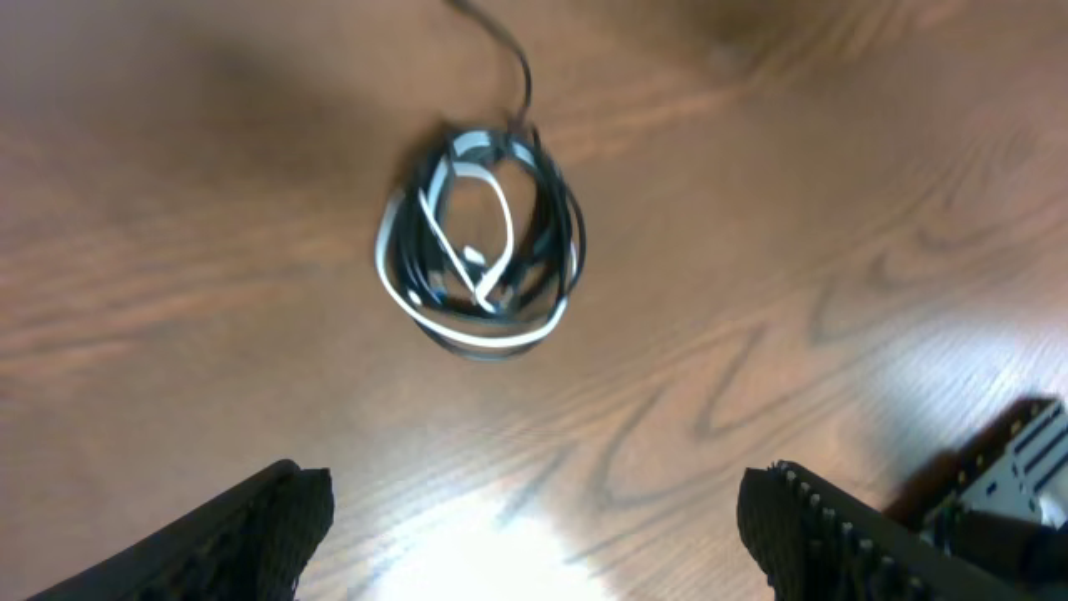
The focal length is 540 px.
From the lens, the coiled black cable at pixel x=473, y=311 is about 357 millimeters away.
